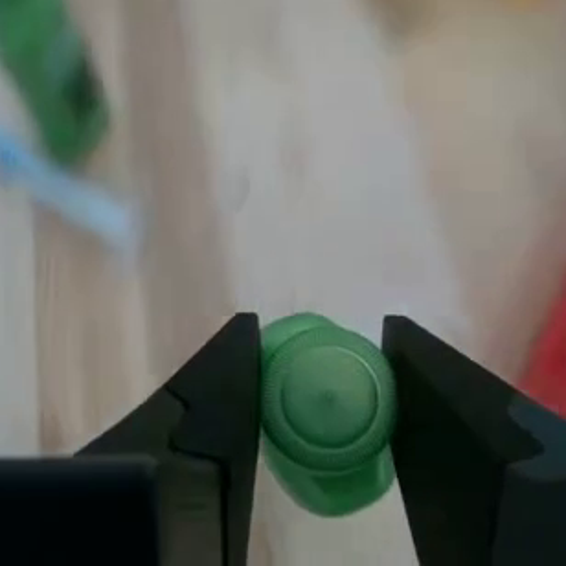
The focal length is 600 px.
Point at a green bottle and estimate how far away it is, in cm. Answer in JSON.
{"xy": [328, 383], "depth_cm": 8.7}
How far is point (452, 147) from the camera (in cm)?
27.2
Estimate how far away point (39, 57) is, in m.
0.22
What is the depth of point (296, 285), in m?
0.25
